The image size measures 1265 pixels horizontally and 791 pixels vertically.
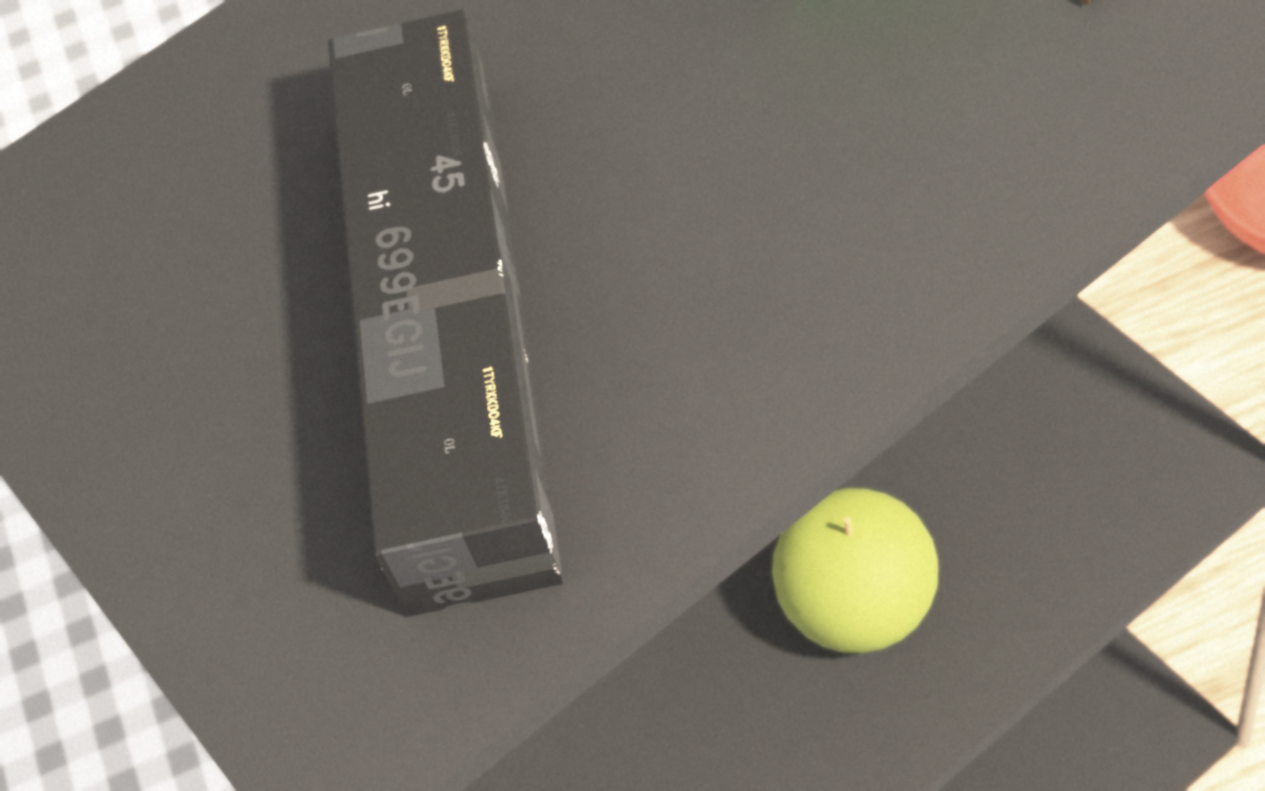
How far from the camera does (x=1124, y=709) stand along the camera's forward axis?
3.490 feet

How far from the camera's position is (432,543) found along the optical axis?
536 millimetres

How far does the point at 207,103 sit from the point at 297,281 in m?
0.09

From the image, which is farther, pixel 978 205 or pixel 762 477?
pixel 978 205

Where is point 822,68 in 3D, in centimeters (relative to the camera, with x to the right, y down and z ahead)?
(5.9, -10.2, 64.9)

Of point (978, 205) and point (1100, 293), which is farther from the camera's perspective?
point (1100, 293)

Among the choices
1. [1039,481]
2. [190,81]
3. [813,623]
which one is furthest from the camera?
[1039,481]

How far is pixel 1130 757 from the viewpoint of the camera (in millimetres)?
1049

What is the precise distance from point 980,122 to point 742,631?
0.916 ft

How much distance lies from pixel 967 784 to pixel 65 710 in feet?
3.61

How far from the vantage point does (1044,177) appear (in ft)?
2.01

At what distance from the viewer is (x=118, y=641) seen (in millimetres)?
1942

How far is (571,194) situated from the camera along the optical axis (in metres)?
0.64

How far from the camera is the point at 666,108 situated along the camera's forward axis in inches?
25.60

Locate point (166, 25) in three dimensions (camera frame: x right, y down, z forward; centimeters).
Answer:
(-53.1, -42.2, 237.9)

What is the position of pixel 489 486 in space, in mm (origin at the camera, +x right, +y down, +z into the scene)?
(-37, 24, 541)

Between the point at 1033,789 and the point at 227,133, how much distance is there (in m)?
0.57

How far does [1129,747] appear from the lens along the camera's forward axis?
3.452 feet

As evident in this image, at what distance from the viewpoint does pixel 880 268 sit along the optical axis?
604mm

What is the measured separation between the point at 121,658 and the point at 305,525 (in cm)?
141.2

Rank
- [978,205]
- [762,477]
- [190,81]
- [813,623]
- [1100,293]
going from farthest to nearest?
[1100,293], [813,623], [190,81], [978,205], [762,477]

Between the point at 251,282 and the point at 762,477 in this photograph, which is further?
the point at 251,282

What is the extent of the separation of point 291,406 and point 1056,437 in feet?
1.22
